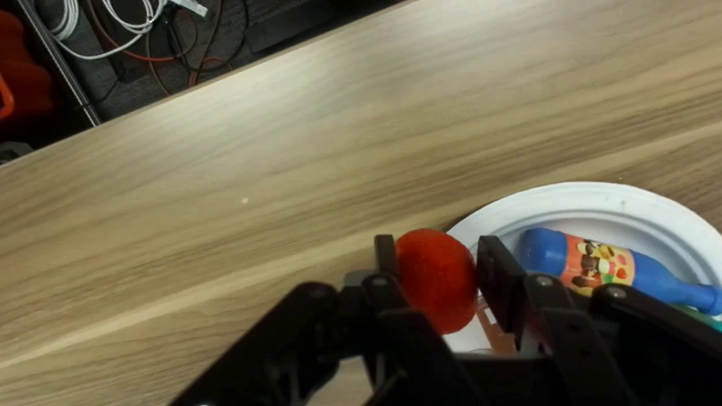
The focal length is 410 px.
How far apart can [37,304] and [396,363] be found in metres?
0.311

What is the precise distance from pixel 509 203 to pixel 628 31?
0.373 ft

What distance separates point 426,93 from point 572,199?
0.336 ft

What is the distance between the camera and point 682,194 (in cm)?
24.6

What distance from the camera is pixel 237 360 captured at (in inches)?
3.62

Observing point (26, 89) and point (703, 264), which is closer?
point (703, 264)

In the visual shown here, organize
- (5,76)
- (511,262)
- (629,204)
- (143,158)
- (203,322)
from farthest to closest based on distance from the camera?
(5,76) > (203,322) > (143,158) > (629,204) > (511,262)

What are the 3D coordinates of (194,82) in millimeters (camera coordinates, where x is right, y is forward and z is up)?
(-530, 1299, 387)

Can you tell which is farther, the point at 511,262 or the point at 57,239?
the point at 57,239

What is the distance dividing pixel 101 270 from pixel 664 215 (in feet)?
1.151

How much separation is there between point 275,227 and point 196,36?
1222 millimetres

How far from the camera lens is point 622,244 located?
252mm

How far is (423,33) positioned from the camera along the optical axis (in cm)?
23.4

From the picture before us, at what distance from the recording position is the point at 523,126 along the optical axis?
0.243m

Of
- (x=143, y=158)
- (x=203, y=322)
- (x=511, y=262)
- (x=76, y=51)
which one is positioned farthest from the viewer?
(x=76, y=51)

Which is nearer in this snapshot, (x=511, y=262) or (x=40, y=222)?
(x=511, y=262)

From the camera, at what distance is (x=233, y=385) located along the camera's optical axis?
3.33 inches

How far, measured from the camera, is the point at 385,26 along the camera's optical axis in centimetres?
23.5

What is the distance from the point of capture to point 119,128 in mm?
258

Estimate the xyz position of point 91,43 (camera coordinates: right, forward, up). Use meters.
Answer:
(-0.843, 1.287, 0.506)

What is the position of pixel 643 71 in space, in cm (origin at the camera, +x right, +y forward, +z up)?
(15.7, 23.2, 7.5)

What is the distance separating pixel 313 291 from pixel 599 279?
179 mm

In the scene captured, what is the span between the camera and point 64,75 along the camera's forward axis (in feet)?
4.037
